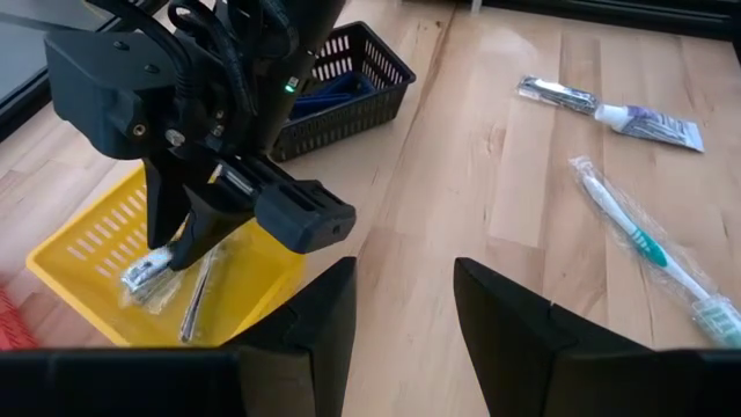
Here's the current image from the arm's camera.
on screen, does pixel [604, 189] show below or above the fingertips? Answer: above
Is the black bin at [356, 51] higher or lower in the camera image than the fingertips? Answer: higher
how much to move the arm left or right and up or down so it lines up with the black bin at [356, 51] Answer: left 1.2 inches, then up 3.2 inches
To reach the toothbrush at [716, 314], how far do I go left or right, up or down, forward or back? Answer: right 9.0 inches, then down 4.0 inches, then forward 4.9 inches
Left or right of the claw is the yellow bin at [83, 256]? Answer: left
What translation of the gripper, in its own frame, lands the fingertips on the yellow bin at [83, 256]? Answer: left 8.5 inches, then down 2.5 inches, then forward 5.5 inches
